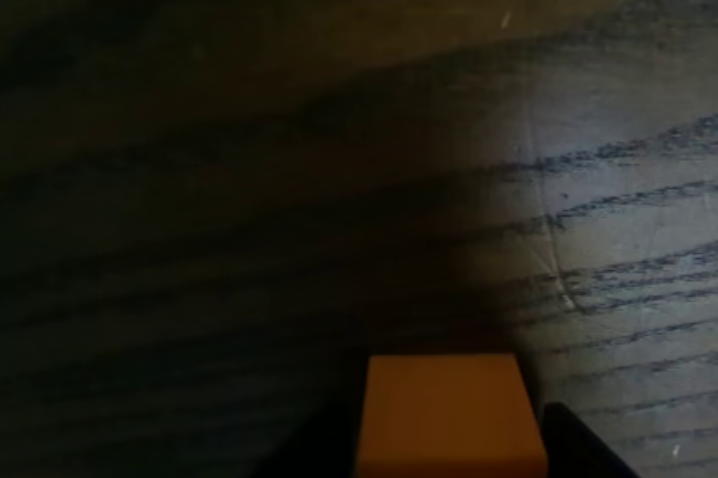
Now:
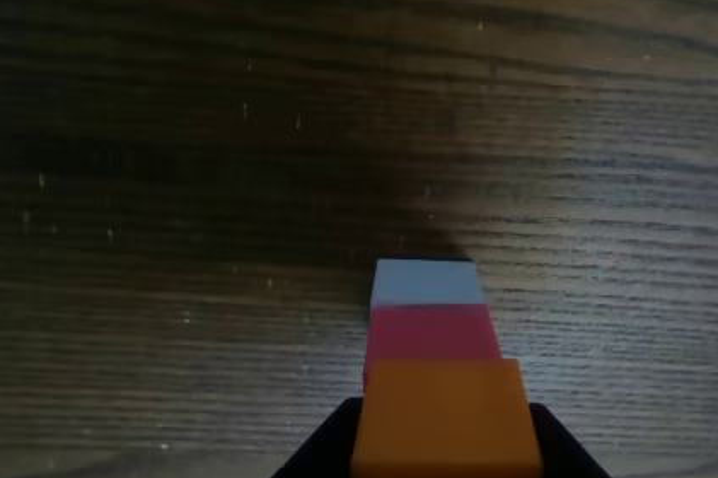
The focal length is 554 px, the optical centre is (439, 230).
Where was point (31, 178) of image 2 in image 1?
out of view
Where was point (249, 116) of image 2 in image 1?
out of view
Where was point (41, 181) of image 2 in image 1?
out of view
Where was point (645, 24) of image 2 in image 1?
out of view
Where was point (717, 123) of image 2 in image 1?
out of view
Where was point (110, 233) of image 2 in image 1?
out of view
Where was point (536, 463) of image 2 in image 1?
on the gripper
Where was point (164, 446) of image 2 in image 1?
out of view
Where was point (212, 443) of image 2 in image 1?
out of view
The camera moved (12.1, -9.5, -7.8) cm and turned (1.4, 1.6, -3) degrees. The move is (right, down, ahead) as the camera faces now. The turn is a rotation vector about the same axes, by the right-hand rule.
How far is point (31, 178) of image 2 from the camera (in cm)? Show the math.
Same point in image 1: out of view, so can't triangulate
Depth ≈ 13.6 cm
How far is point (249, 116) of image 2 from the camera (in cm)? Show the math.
Same point in image 1: out of view, so can't triangulate
Depth ≈ 13.5 cm
